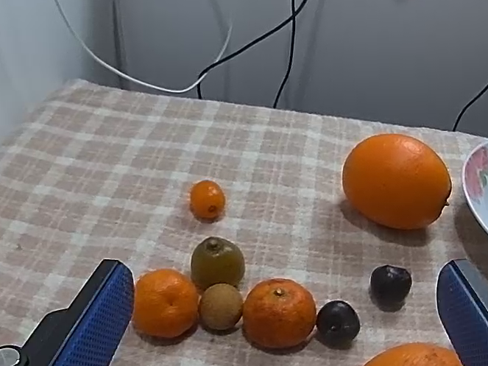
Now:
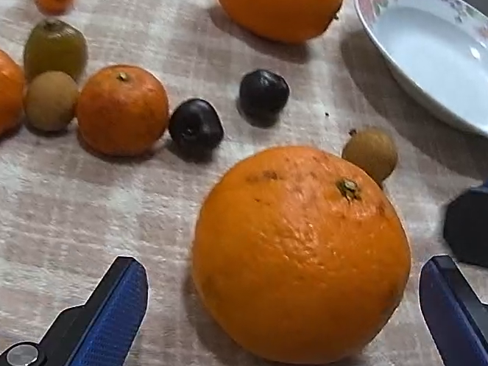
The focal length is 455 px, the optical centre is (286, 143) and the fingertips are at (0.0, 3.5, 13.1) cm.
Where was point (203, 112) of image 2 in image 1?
[343, 312]
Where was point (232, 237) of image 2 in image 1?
out of view
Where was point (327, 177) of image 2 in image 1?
out of view
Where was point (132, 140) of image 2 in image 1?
[289, 338]
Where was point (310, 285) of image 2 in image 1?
out of view
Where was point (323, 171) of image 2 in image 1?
out of view
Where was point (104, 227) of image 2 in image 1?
out of view
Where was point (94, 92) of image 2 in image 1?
[257, 305]
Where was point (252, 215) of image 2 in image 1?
out of view
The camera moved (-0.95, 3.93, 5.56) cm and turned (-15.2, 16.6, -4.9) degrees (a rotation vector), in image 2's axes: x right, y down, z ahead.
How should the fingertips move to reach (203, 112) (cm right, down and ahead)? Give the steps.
Same point in image 1: (343, 312)
Lens distortion: too large to triangulate
Depth by eye ≈ 18.9 cm
Right of the camera = (x - centre x) × depth / focal length = (203 - 286) × 18.9 / 455 = -3.4 cm
Down from the camera = (y - centre y) × depth / focal length = (112 - 143) × 18.9 / 455 = -1.3 cm
Offset = (right, down, depth) - fingertips = (-3.4, -1.3, 18.9) - (0.0, 3.5, 13.1) = (-3.4, -4.8, 5.8) cm
Between the fingers? no
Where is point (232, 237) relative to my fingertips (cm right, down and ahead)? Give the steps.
Same point in image 1: out of view, so can't triangulate
Depth by eye ≈ 12.3 cm
Right of the camera = (x - centre x) × depth / focal length = (232 - 286) × 12.3 / 455 = -1.5 cm
Down from the camera = (y - centre y) × depth / focal length = (237 - 143) × 12.3 / 455 = 2.5 cm
Offset = (right, down, depth) - fingertips = (-1.5, 2.5, 12.3) - (0.0, 3.5, 13.1) = (-1.5, -1.0, -0.8) cm
Between the fingers? maybe
